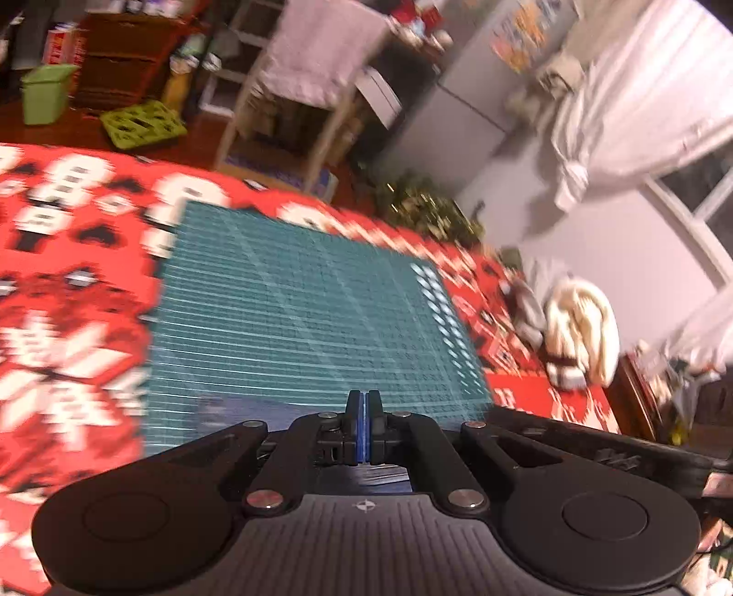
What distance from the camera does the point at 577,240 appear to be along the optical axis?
1.248 meters

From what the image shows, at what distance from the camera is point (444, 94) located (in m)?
1.253

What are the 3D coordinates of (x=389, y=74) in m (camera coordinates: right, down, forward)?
(0.104, -1.114, 1.270)

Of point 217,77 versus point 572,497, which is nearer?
point 572,497

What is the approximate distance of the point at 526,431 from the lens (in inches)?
7.11

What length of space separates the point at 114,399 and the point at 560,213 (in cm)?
164.0

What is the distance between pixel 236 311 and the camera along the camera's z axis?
0.236 meters

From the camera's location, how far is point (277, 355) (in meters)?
0.232

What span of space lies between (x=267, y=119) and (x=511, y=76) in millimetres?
1152

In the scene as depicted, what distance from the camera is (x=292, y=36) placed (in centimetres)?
72.8

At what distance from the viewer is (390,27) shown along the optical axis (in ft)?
2.408

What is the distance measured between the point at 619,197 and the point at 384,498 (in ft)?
5.072

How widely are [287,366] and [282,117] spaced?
4.927ft

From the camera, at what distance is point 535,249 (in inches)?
56.91

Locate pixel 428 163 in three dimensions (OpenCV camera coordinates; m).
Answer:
(0.307, -0.773, 1.558)

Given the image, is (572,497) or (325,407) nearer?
(572,497)

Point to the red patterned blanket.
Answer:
(69, 275)

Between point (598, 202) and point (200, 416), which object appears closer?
point (200, 416)

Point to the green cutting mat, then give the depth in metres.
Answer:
(298,312), 0.266 metres
